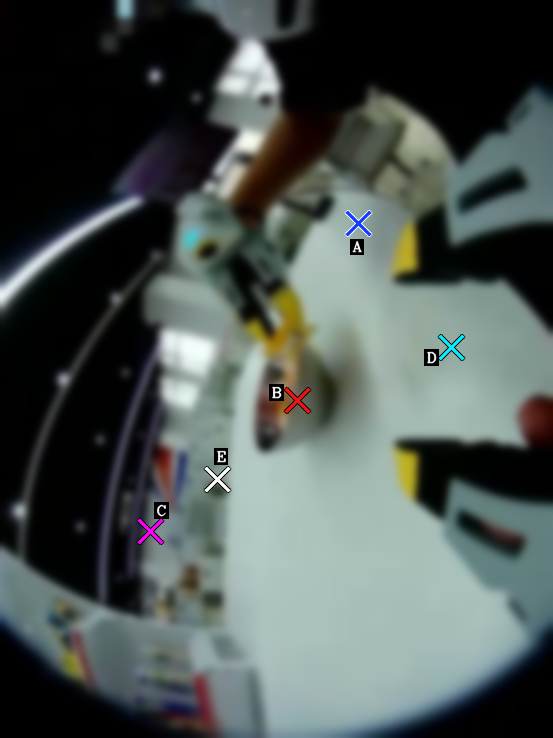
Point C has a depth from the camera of 515 cm.
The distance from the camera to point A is 42 cm.
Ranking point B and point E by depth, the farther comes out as point E.
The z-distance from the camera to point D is 19 cm.
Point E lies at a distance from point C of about 587 cm.
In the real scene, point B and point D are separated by 19 cm, point to point.
